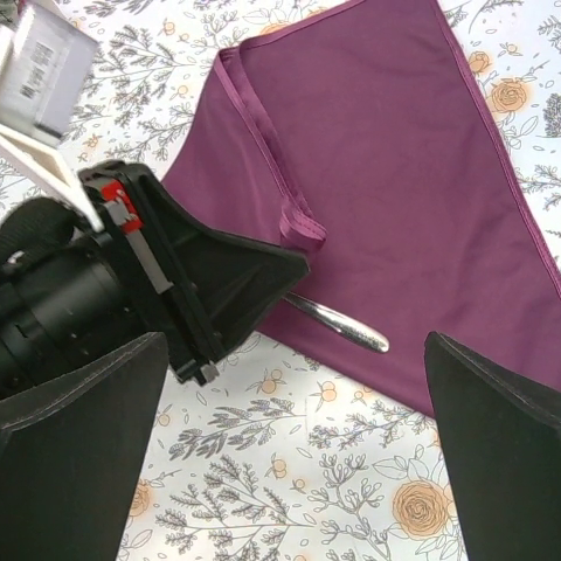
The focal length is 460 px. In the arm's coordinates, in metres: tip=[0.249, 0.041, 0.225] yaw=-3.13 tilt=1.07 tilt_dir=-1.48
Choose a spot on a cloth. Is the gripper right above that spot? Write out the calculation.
Cloth: at (317, 152)
Where the gripper would land: (337, 362)
Gap right in the picture ≈ -0.015 m
Gap up in the picture ≈ 0.173 m
Picture right, in the arm's axes = (cos(yaw), sin(yaw)) = (cos(-3.13), sin(-3.13)) = (-1.000, -0.012)
Picture up, in the arm's axes = (-sin(yaw), cos(yaw)) = (0.012, -1.000)
Move = gap right × picture right + gap up × picture up = -0.015 × (-1.000, -0.012) + 0.173 × (0.012, -1.000) = (0.017, -0.173) m
Target = tip + move = (0.249, 0.041) + (0.017, -0.173) = (0.266, -0.132) m
Distance to move = √(0.017² + (-0.173)²) = 0.174 m
Lined up (within 0.02 m)? 0.174 ≥ 0.02, so no
